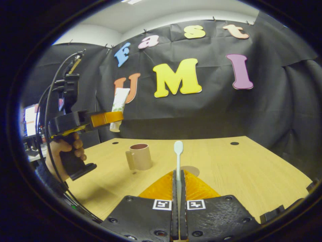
The 3D distance between the desk near x=249, y=168 and the half-hidden coaster near x=192, y=170 comes to 219 millimetres.
The distance separating the cup near x=139, y=156 and the spot at pixel x=145, y=160 is roughly 31 millimetres.
The range from the camera to the desk near x=249, y=168 is 249 millimetres.
